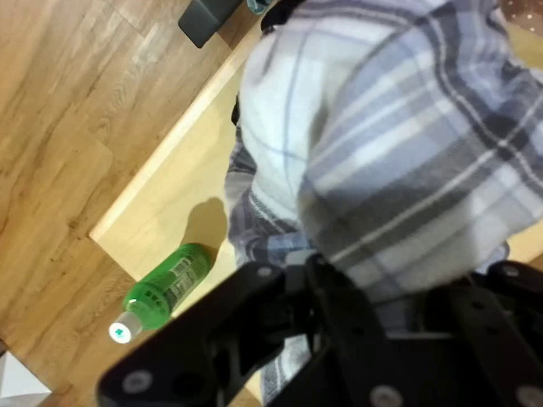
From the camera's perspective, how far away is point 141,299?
0.547 m

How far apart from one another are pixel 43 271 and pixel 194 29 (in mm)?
1007

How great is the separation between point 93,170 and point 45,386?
95.2 centimetres

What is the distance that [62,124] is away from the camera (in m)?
1.248

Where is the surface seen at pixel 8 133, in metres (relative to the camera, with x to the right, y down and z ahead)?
(-0.812, -0.218, 1.314)

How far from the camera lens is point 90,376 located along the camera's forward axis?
1543 mm

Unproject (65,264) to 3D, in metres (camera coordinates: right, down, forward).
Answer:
(-0.686, 0.205, 1.413)

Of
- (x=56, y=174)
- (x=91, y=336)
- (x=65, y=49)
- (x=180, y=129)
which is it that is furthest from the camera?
(x=91, y=336)

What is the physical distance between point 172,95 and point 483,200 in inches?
43.15

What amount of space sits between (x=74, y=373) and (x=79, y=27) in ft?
3.938

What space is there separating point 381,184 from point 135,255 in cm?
68.5

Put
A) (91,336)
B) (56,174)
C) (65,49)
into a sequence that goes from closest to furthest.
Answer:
(65,49)
(56,174)
(91,336)

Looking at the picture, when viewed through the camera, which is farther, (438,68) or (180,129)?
(180,129)

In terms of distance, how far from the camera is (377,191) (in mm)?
117

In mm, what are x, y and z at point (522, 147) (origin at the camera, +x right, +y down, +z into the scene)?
(68, -15, 111)

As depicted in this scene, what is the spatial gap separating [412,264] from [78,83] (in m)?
1.273

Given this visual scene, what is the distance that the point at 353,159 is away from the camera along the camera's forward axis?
0.119 m

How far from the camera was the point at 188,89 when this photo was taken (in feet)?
3.610

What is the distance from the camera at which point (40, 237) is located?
4.624ft

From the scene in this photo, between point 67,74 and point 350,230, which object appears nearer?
point 350,230

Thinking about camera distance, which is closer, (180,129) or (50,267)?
(180,129)

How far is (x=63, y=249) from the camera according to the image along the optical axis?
1.395 m

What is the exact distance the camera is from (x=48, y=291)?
1.475 meters
